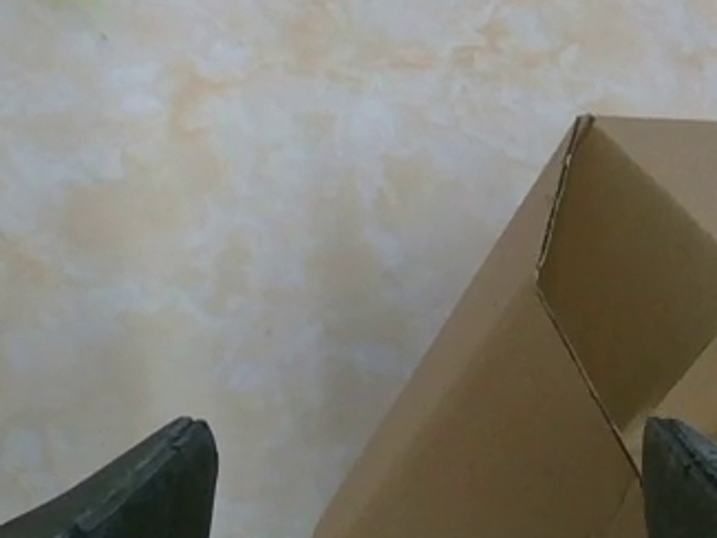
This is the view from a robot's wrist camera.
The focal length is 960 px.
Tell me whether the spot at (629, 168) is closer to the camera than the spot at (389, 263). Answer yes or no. yes
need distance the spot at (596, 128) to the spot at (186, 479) approx. 11.8 cm
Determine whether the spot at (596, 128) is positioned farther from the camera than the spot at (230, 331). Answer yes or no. no
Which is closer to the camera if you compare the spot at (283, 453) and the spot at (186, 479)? the spot at (186, 479)
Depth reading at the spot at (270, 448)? approx. 39.3 cm
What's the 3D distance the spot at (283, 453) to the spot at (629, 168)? approx. 23.8 cm
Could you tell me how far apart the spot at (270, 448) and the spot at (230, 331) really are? approx. 5.3 cm
